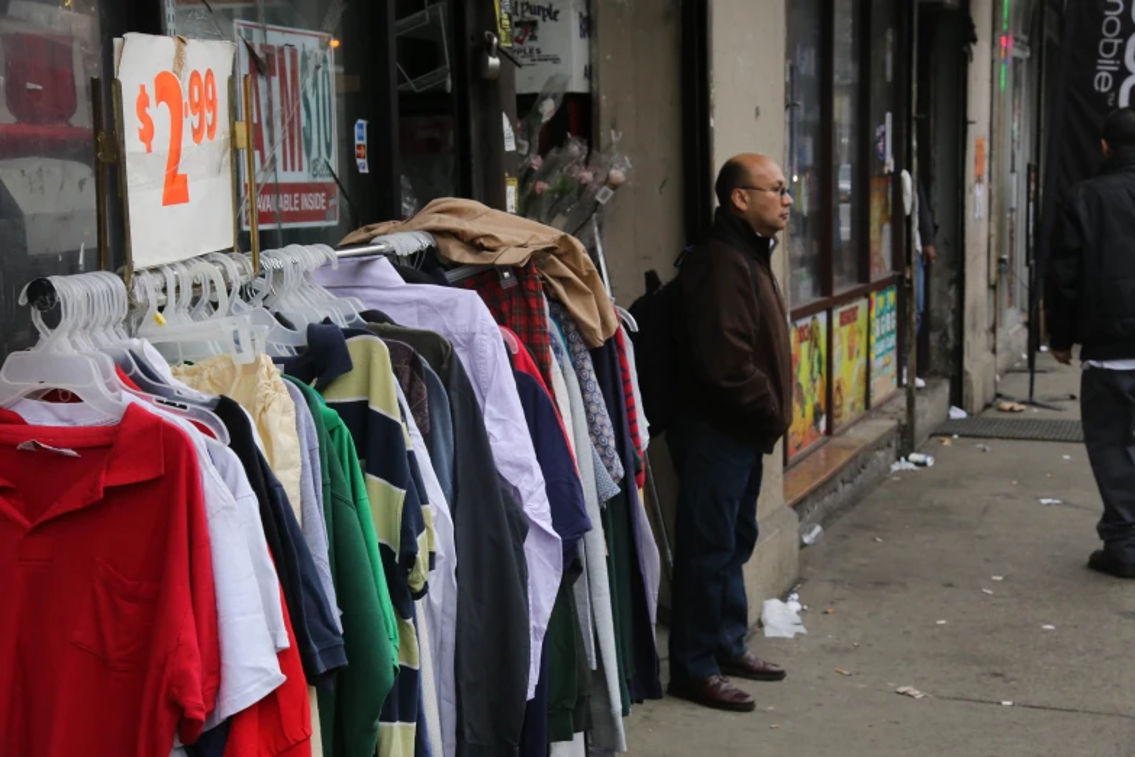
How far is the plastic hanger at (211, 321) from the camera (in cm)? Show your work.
Edge pixels: (137, 326), (268, 326)
Actual size: about 25.8 cm
Size in the image = 268 - 137 = 131 px
Focal length: about 1450 px
Distance = focal length * actual size / size in the image = 1450 * 25.8 / 131 = 285.6 cm
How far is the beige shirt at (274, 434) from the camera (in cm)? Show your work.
Edge pixels: (171, 367), (300, 517)
Actual size: about 38.1 cm
Size in the image = sqrt((300 - 171)^2 + (517 - 367)^2) = 198 px
Distance = focal length * actual size / size in the image = 1450 * 38.1 / 198 = 279.0 cm
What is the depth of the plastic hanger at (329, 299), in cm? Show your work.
Edge pixels: (316, 245), (351, 325)
Actual size: about 20.3 cm
Size in the image = sqrt((351 - 316)^2 + (325 - 245)^2) = 87 px
Distance = focal length * actual size / size in the image = 1450 * 20.3 / 87 = 338.3 cm
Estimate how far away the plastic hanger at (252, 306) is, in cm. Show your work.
Edge pixels: (214, 252), (291, 356)
Actual size: about 28.1 cm
Size in the image = sqrt((291 - 214)^2 + (356 - 252)^2) = 129 px
Distance = focal length * actual size / size in the image = 1450 * 28.1 / 129 = 315.9 cm
